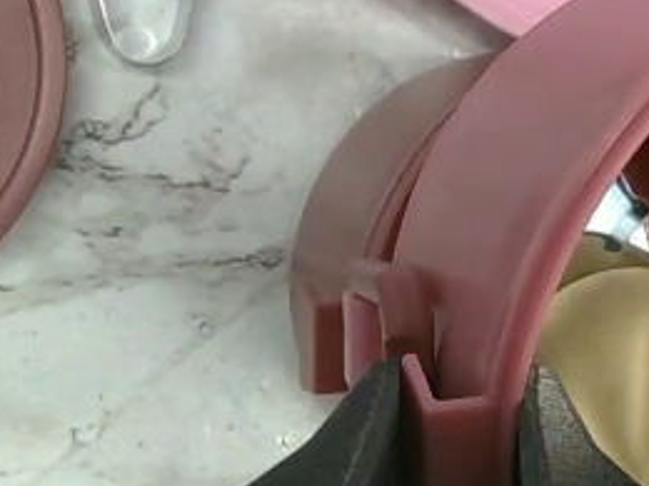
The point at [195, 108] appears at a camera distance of 12 in.
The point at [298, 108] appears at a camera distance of 12 in.
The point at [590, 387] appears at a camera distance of 6 in.
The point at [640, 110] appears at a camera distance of 5 in.
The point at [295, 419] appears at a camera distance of 12 in.
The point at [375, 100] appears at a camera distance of 12 in.
